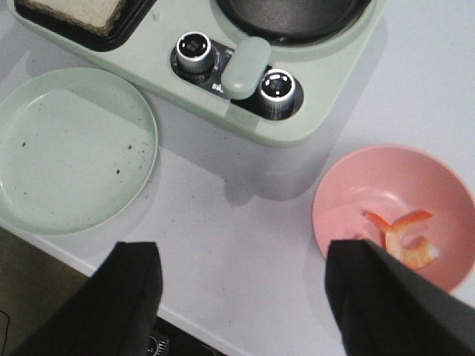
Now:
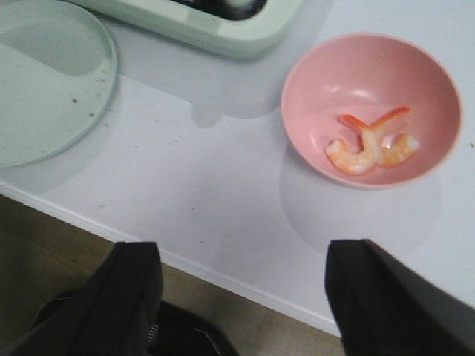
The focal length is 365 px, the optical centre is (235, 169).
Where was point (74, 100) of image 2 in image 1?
[117, 170]
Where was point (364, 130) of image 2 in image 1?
[386, 230]
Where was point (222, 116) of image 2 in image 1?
[253, 196]
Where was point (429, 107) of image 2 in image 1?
[451, 219]
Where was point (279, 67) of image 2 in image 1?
[310, 150]
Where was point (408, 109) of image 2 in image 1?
[430, 215]
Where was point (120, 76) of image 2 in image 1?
[160, 148]
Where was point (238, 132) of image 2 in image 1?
[267, 214]
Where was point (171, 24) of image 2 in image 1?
[212, 115]
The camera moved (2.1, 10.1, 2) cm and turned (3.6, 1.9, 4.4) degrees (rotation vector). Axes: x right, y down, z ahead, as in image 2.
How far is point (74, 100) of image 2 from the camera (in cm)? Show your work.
In image 1: (117, 170)
Lens distortion: small
Corrected for the turn = (117, 170) rotated by (-3.6, -1.9, -4.4) degrees = (104, 203)
Disparity in y = 203 - 100 = 103 px
Pixels from centre = 203 - 169 = 34 px
Depth = (focal length * move down - pixels from centre * move ahead) / disparity = (365 * 10.1 - 34 * 2) / 103 = (3686.5 - 68) / 103 = 3618.5 / 103 = 35.1 cm
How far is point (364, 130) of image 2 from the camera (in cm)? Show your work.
In image 1: (386, 230)
Lens distortion: small
Corrected for the turn = (386, 230) rotated by (-3.6, -1.9, -4.4) degrees = (379, 242)
Disparity in y = 242 - 130 = 112 px
Pixels from centre = 242 - 169 = 73 px
Depth = (focal length * move down - pixels from centre * move ahead) / disparity = (365 * 10.1 - 73 * 2) / 112 = (3686.5 - 146) / 112 = 3540.5 / 112 = 31.6 cm
